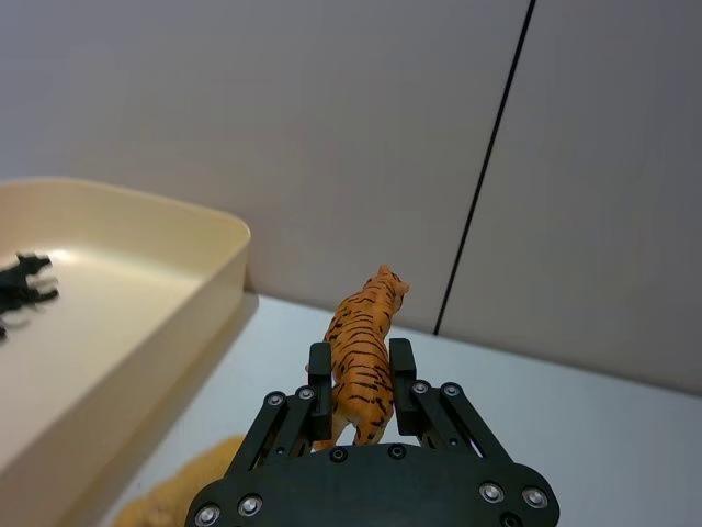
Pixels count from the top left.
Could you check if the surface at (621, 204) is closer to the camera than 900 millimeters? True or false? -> true
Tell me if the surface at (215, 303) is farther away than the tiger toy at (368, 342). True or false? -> true
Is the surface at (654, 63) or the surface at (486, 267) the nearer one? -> surface at (654, 63)
